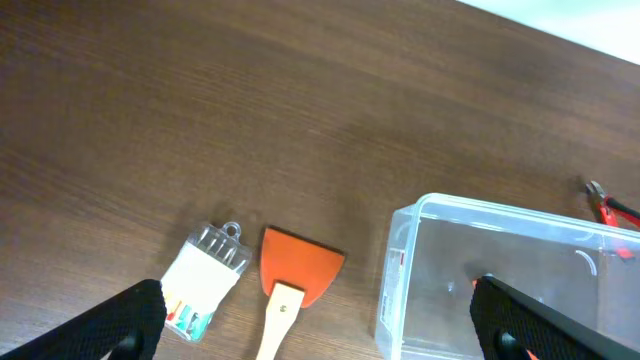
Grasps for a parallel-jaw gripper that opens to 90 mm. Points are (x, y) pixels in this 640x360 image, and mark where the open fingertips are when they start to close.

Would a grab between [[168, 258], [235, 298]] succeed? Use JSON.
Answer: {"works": true}

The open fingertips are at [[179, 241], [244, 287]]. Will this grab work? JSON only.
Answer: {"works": true}

